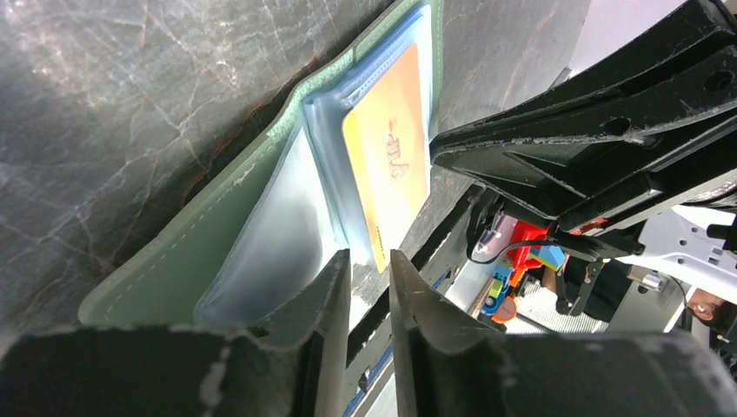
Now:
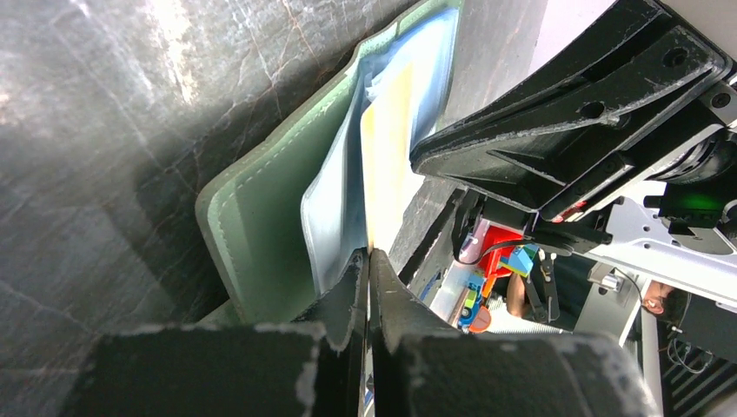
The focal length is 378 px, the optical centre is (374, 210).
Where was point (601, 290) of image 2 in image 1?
[641, 289]
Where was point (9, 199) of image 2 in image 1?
out of view
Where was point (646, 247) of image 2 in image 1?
[679, 261]
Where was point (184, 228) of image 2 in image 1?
[79, 288]
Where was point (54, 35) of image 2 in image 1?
out of view
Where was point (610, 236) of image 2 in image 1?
[642, 247]
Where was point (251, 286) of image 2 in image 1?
hidden
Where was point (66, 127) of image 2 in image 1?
out of view
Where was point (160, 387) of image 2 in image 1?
on the gripper
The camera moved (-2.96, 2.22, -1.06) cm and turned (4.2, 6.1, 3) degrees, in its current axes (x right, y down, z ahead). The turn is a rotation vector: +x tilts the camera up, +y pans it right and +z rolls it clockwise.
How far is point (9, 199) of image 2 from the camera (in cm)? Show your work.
Match in image 1: out of view, so can't triangulate
Estimated depth: about 5.3 cm
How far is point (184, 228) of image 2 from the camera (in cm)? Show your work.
Match in image 1: (79, 288)
Lens distortion: small
Without the rotation = (79, 288) rotated by (-4.2, -6.1, -3) degrees = (7, 345)
Shift in x = 7 - 184 = -177 px
Pixels from centre = 7 - 374 = -367 px
Depth = (focal length * move right - pixels from centre * move ahead) / shift = (378 * (-2.96) - (-367) * (-1.06)) / (-177) = (-1118.88 - 389.02) / (-177) = -1507.9 / (-177) = 8.5 cm
